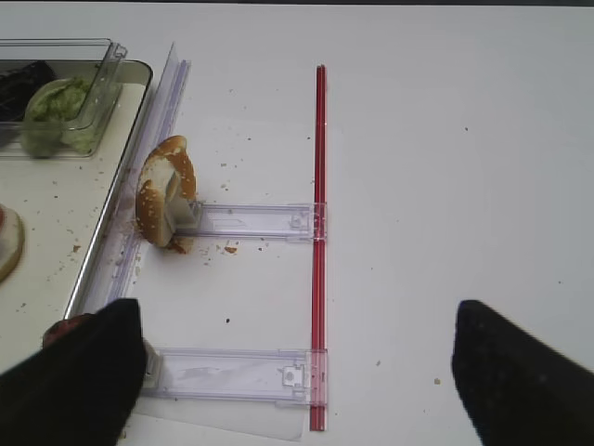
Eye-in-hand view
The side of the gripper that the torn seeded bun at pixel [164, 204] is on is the left.
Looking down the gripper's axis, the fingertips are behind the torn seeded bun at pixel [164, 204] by 21.8 cm.
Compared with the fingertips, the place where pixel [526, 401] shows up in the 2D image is lower.
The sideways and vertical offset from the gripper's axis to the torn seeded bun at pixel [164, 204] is 9.9 cm left and 4.8 cm down.
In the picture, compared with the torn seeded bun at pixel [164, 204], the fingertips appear lower.
